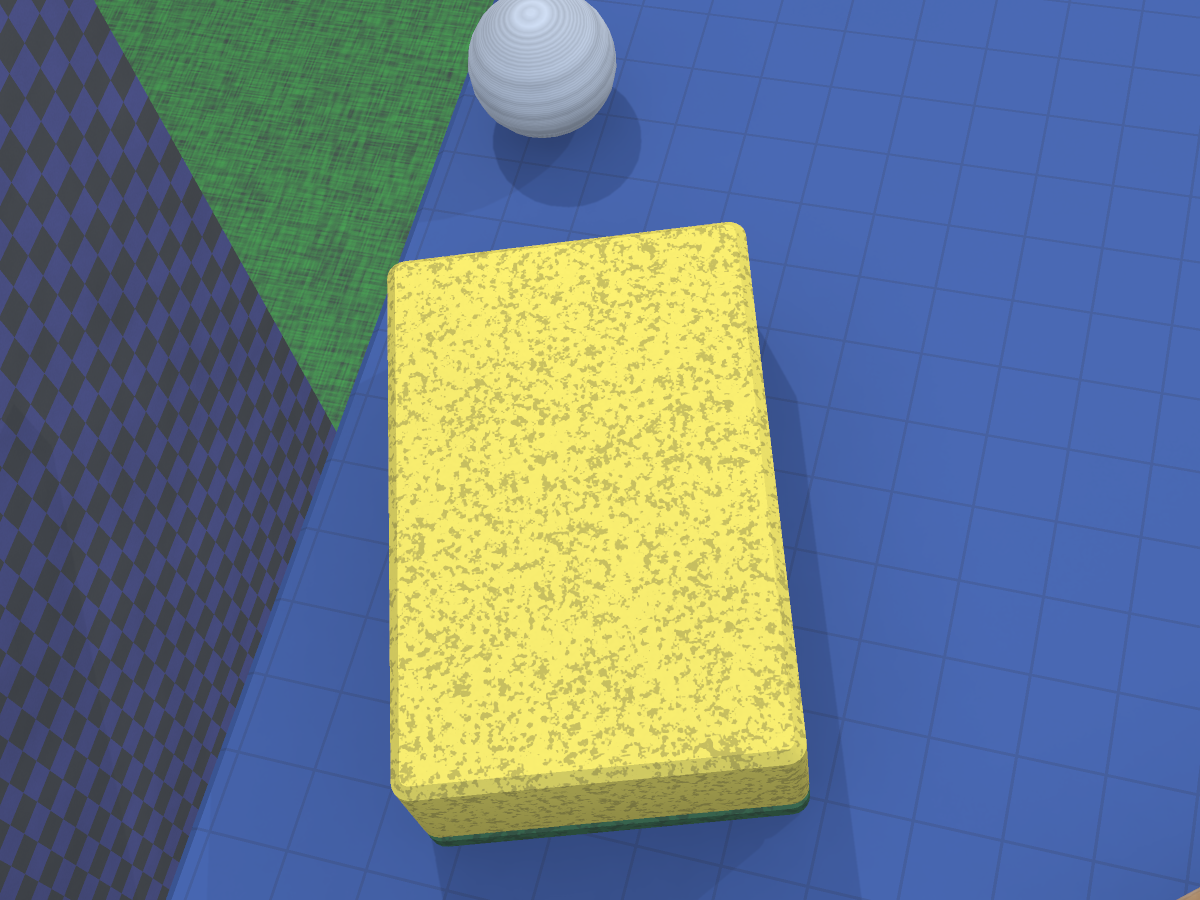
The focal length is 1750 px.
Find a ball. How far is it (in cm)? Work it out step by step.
Pixel: (542, 65)
Opposite edges: (468, 69), (615, 69)
Span in the image = 615 - 468 = 147 px
Real span ≈ 3.2 cm
Depth = focal length * real span / span in the image = 1750 * 3.2 / 147 = 38.1 cm
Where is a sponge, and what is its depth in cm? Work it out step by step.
Pixel: (586, 543)
Opposite edges: (537, 245), (606, 831)
Span in the image = sqrt((606 - 537)^2 + (831 - 245)^2) = 590 px
Real span ≈ 11.5 cm
Depth = focal length * real span / span in the image = 1750 * 11.5 / 590 = 34.1 cm
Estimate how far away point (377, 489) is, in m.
0.37
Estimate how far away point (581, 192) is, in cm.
39.6
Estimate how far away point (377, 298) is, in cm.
112.8
